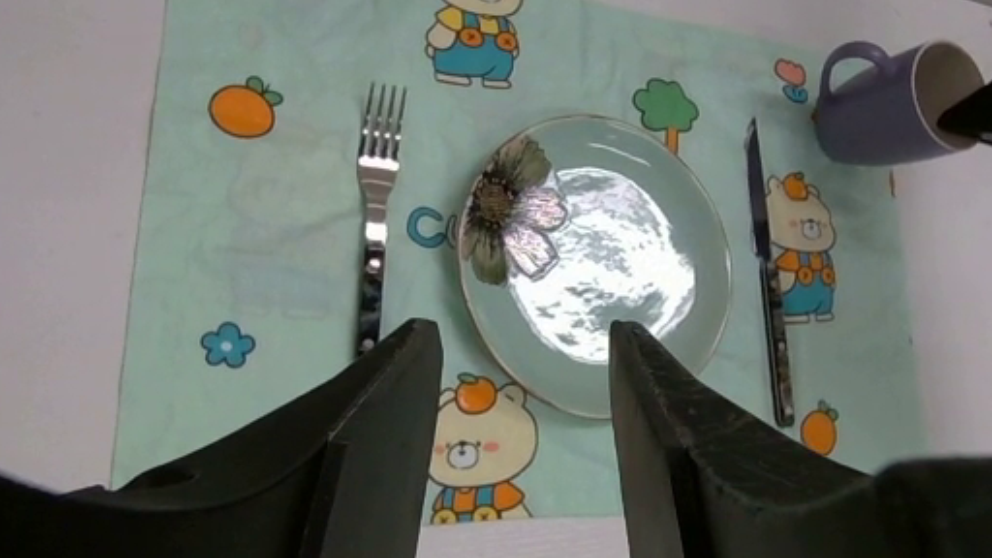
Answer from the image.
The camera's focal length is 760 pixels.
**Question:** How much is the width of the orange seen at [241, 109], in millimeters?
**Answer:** About 35 mm.

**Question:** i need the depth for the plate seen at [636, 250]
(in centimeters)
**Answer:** It's 52.1 cm away.

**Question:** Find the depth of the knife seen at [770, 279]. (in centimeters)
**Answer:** Roughly 56.2 cm from the viewpoint.

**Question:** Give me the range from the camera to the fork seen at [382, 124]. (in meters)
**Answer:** Its depth is about 0.471 m.

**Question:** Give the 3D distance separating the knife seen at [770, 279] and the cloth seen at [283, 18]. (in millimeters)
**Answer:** I get 378 mm.

